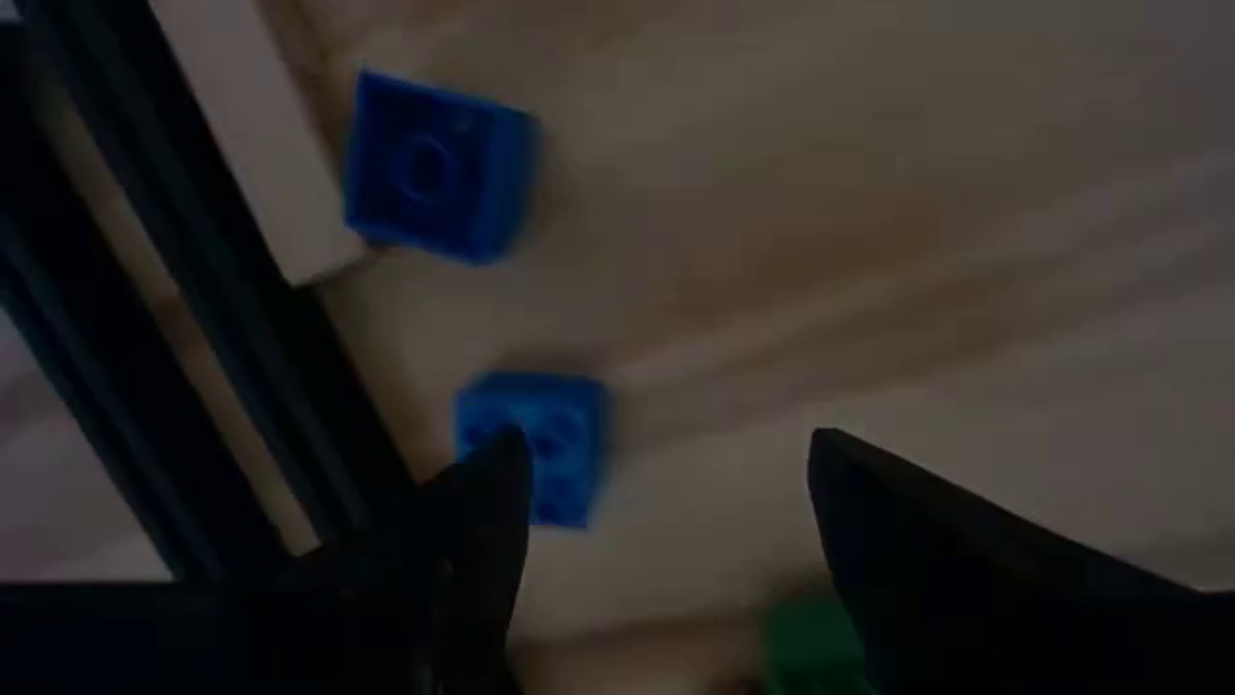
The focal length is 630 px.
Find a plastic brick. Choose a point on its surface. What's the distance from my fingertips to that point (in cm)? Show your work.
Where the fingertips would meet: at (679, 462), depth ≈ 11.0 cm
Plastic brick: at (444, 145), depth ≈ 12.6 cm
Ahead = object depth − fingertip depth = 12.6 − 11.0 = 1.6 cm
Right of the fingertips ≈ -4.6 cm
Down from the fingertips ≈ -6.1 cm
Total distance = √(ahead² + right² + down²) = √(1.6² + (-4.6)² + (-6.1)²) = 7.8 cm
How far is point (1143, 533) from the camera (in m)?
0.139
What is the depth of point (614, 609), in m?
0.174
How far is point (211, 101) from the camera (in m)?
0.140
